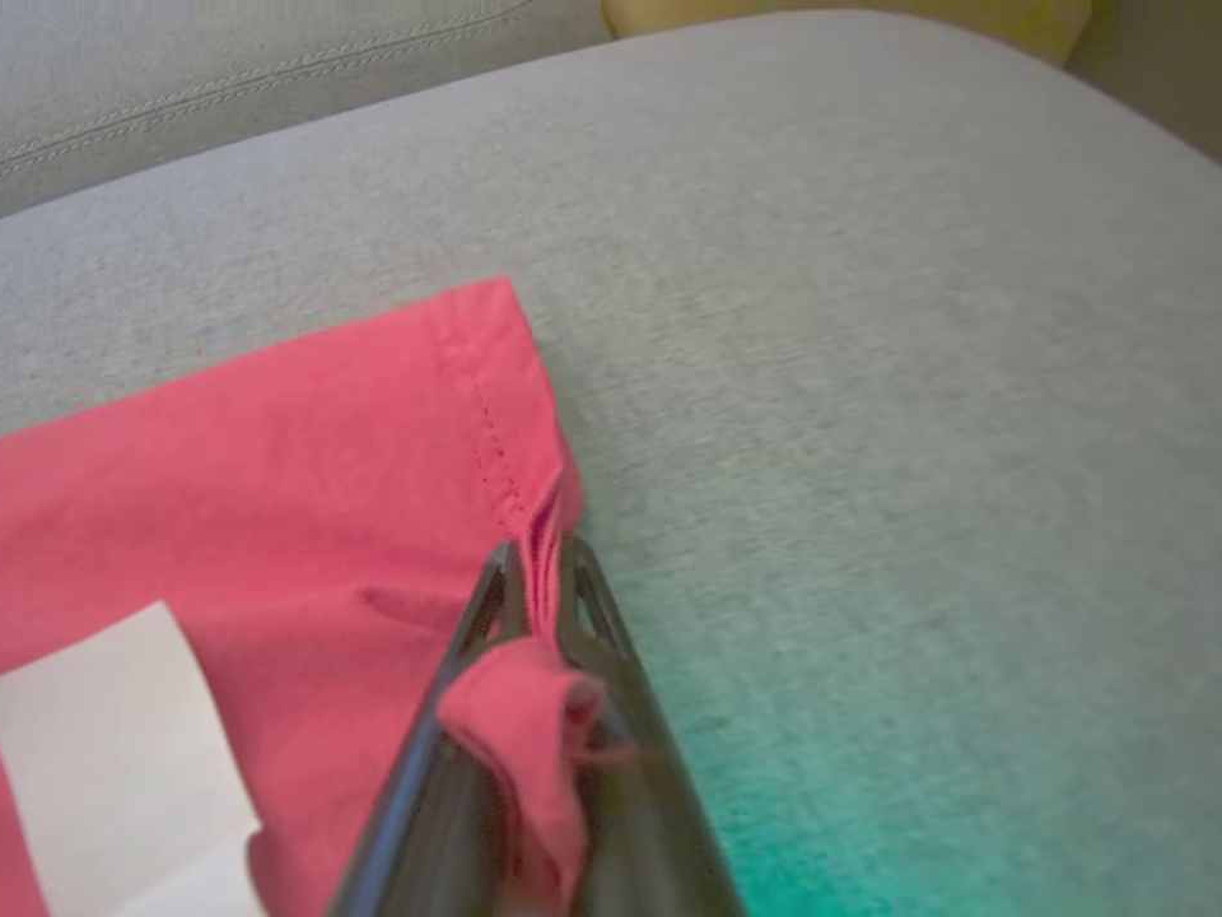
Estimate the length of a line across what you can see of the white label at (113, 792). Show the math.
Physical size: about 3.5 cm
Opposite edges: (21, 825), (231, 752)
Size in pixels = sqrt((231 - 21)^2 + (825 - 752)^2) = 222 px
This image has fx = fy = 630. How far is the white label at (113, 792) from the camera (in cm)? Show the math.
Distance from the camera = focal length * physical size / size in pixels = 630 * 3.5 / 222 = 9.9 cm
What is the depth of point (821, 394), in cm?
12.7
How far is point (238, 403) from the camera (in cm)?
12.9
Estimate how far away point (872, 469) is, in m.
0.117
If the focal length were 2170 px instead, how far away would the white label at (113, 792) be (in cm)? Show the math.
Distance from the camera = focal length * physical size / size in pixels = 2170 * 3.5 / 222 = 34.2 cm
